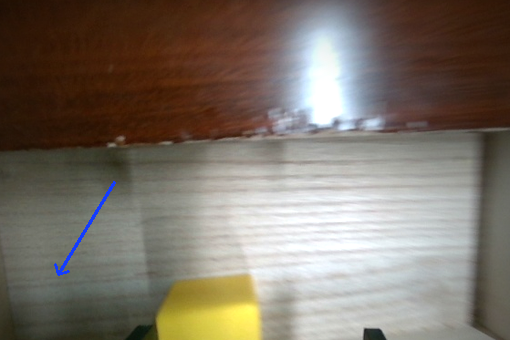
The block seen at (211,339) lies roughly 0.024 m from the fingertips.
